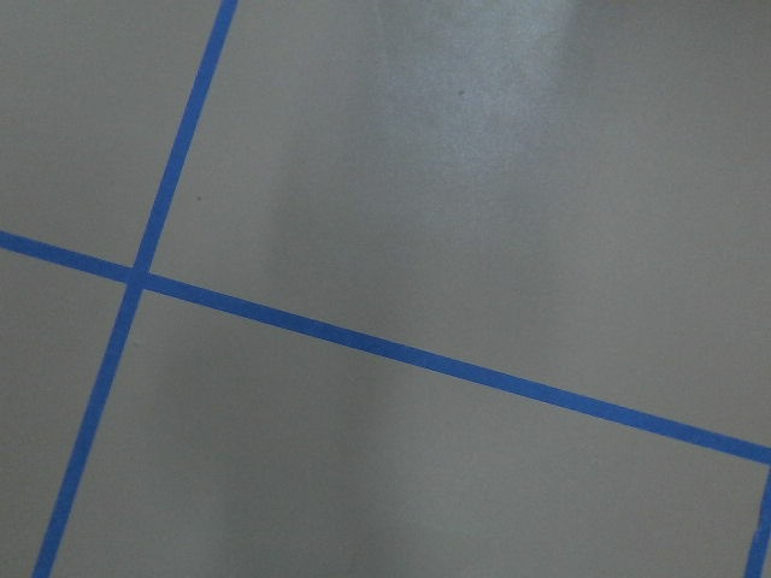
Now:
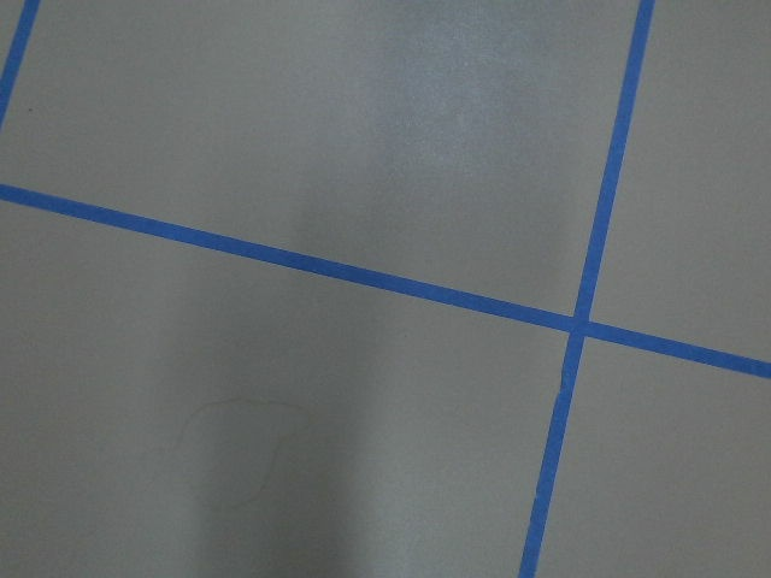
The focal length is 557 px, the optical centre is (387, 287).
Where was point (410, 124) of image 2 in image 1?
[605, 232]
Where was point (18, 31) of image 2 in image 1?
[185, 111]
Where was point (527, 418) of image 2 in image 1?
[722, 555]
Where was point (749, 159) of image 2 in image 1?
out of view
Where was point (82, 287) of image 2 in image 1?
[251, 393]
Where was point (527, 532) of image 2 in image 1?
out of view
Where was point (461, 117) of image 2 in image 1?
[661, 226]
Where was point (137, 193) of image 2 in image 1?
[312, 294]
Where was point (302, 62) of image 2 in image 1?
[492, 158]
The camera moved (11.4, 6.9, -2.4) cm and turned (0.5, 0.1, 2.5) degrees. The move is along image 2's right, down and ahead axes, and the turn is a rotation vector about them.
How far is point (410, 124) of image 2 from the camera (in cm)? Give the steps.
Same point in image 1: (605, 232)
Lens distortion: small
Without the rotation = (605, 232) rotated by (-0.5, -0.1, -2.5) degrees = (601, 228)
Shift in x = 601 − 410 = 191 px
Pixels from centre = 601 − 387 = 214 px
Depth = (focal length × move right − pixels from centre × move ahead) ÷ shift = (557 × 11.4 − 214 × (-2.4)) ÷ 191 = (6349.8 − (-513.6)) ÷ 191 = 6863.4 ÷ 191 = 35.9 cm
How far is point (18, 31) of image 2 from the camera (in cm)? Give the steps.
Same point in image 1: (185, 111)
Lens distortion: small
Without the rotation = (185, 111) rotated by (-0.5, -0.1, -2.5) degrees = (177, 125)
Shift in x = 177 − 18 = 159 px
Pixels from centre = 177 − 387 = -210 px
Depth = (focal length × move right − pixels from centre × move ahead) ÷ shift = (557 × 11.4 − (-210) × (-2.4)) ÷ 159 = (6349.8 − 504) ÷ 159 = 5845.8 ÷ 159 = 36.8 cm
